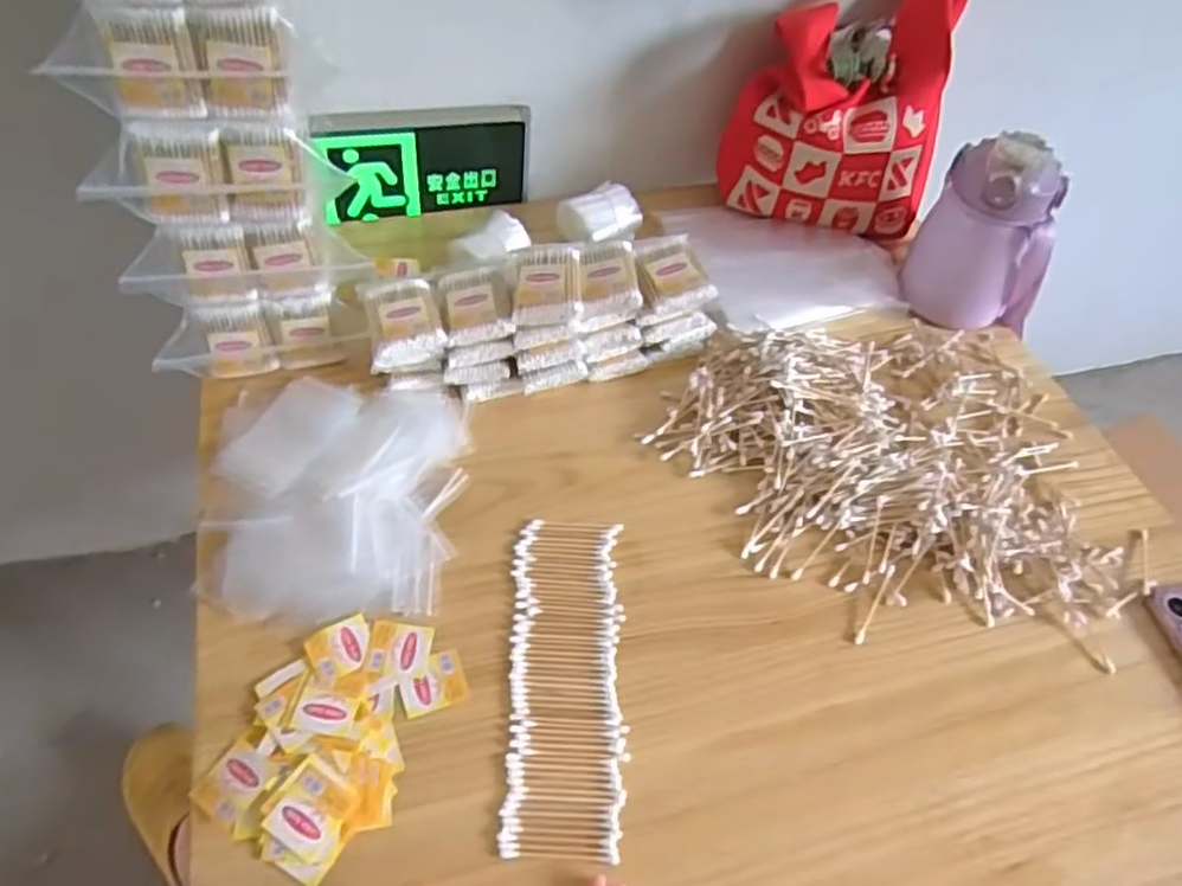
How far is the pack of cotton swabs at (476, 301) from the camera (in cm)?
70.6
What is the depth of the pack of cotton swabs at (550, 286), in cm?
70.2
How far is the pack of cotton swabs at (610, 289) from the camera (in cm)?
71.4
